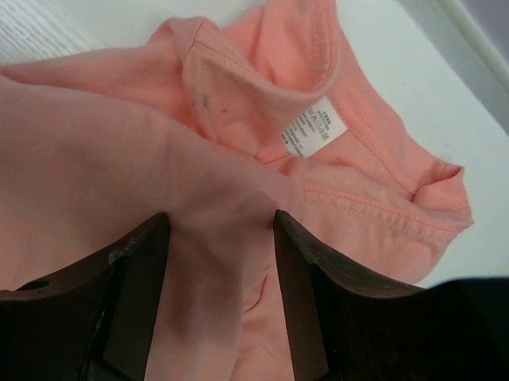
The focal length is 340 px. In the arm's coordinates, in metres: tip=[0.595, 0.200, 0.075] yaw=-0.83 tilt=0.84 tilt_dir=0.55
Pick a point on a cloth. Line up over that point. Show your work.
Cloth: at (78, 146)
Spot straight below the gripper: (220, 219)
Error right in the picture ≈ -0.057 m
Error up in the picture ≈ 0.033 m
Picture right, in the arm's axes = (cos(yaw), sin(yaw)) = (cos(-0.83), sin(-0.83)) = (0.675, -0.738)
Picture up, in the arm's axes = (-sin(yaw), cos(yaw)) = (0.738, 0.675)
Move = error right · picture right + error up · picture up = -0.057 · (0.675, -0.738) + 0.033 · (0.738, 0.675) = (-0.014, 0.064) m
New position = tip + move = (0.595, 0.200) + (-0.014, 0.064) = (0.581, 0.264) m
Length of the move = √((-0.014)² + 0.064²) = 0.066 m
Lined up before moving (within 0.02 m)? 0.066 ≥ 0.02, so no
